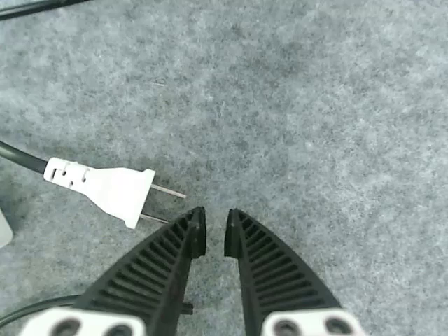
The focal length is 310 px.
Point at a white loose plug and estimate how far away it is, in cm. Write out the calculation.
Pixel: (105, 187)
Endpoints: (48, 163), (145, 200)
Size in pixels = sqrt((145 - 48)^2 + (200 - 163)^2) = 104 px
True size: about 3.8 cm
Depth = focal length * true size / size in pixels = 310 * 3.8 / 104 = 11.3 cm
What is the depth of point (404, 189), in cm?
14.7
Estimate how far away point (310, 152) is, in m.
0.144
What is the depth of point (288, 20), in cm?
14.8
